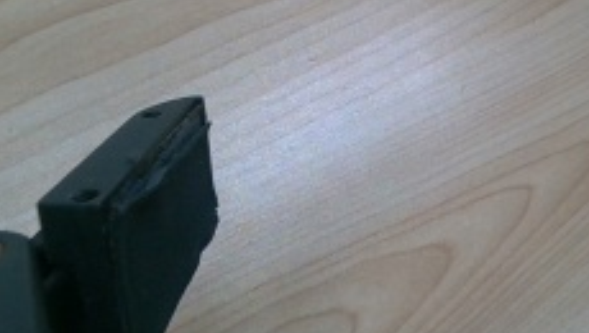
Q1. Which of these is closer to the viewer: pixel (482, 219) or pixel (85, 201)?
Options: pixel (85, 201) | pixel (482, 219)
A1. pixel (85, 201)

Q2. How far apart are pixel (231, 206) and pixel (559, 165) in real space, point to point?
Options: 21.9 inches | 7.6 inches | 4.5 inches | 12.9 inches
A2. 4.5 inches

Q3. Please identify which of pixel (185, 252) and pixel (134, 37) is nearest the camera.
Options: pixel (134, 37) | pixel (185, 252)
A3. pixel (185, 252)

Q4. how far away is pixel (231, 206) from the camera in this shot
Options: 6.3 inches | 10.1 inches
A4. 6.3 inches

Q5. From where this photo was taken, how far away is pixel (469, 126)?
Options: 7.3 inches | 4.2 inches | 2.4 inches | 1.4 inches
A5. 7.3 inches

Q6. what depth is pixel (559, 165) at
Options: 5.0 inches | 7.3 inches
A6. 7.3 inches

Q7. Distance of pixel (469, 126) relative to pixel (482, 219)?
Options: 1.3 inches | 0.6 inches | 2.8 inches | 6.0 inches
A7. 1.3 inches

